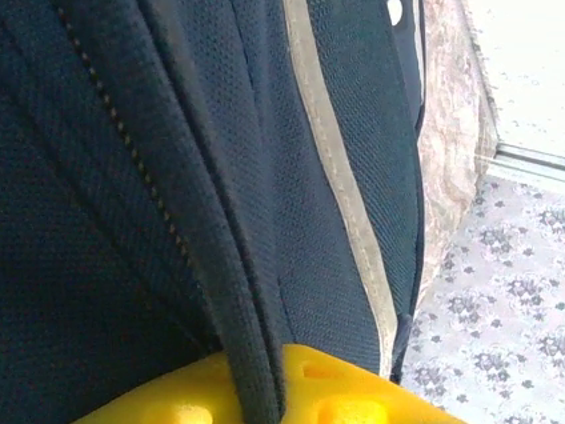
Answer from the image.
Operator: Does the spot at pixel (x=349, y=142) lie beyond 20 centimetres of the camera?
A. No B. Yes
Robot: A.
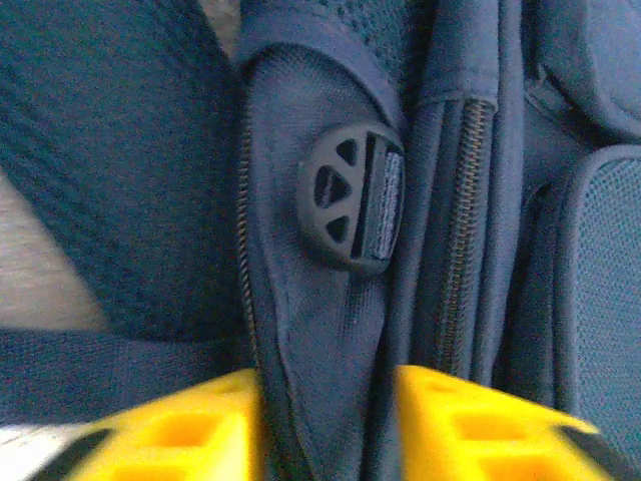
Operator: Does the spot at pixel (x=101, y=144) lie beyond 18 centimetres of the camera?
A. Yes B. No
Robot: B.
